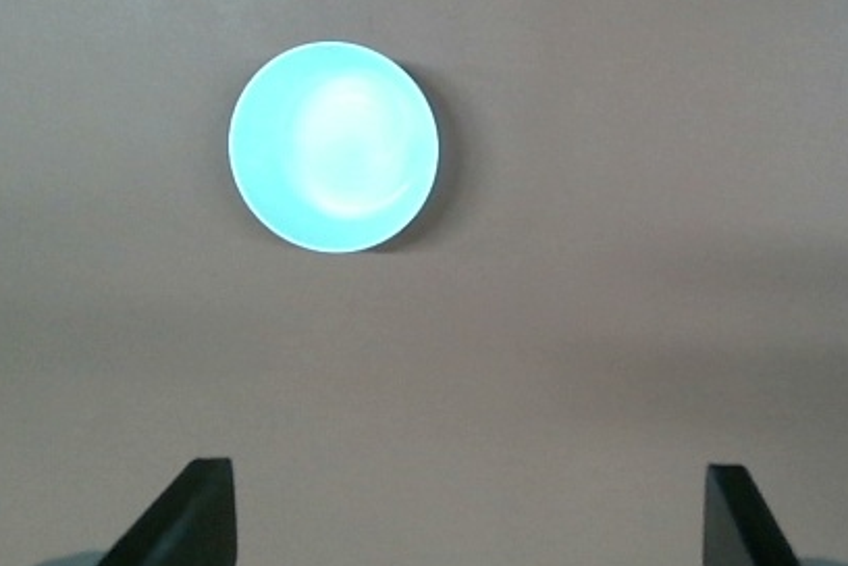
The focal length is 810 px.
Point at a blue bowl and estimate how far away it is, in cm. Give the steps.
Pixel: (333, 132)
Endpoints: (229, 146), (437, 146)
Span in pixels = 437 - 229 = 208 px
Physical span ~ 12.1 cm
Distance = focal length * physical span / span in pixels = 810 * 12.1 / 208 = 47.1 cm
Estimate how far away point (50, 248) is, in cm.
50.8
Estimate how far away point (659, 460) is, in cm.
51.2
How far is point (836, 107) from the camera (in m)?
0.492
